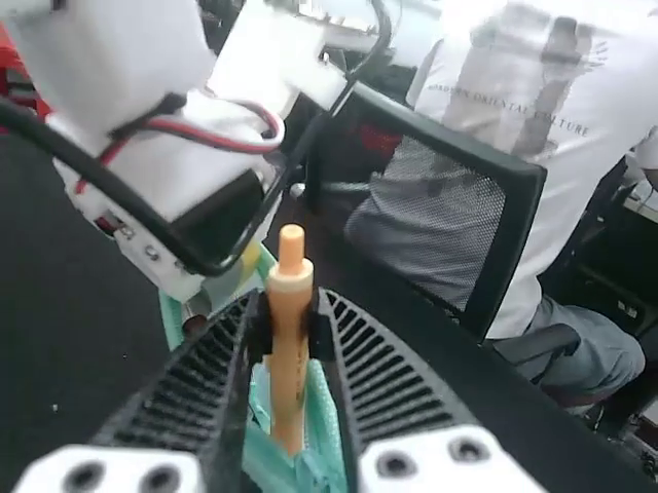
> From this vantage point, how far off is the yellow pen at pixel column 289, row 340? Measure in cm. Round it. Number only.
14
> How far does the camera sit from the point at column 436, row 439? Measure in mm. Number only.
79
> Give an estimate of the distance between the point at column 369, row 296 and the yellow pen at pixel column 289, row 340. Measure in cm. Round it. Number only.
39
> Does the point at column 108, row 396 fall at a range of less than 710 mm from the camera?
yes
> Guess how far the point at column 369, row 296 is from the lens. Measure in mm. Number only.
521
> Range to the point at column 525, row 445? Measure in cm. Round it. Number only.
41
